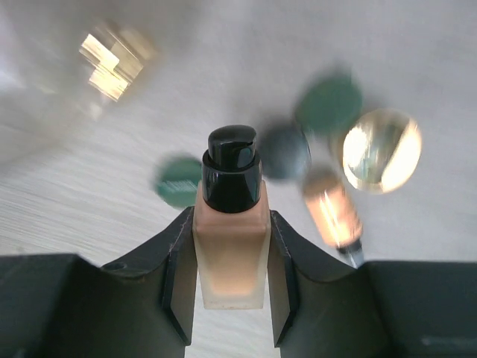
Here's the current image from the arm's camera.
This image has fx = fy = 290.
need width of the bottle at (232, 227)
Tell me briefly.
It measures about 0.030 m.
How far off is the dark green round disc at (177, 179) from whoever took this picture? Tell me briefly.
Approximately 0.271 m.
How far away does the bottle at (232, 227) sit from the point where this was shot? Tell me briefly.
That's 0.113 m.
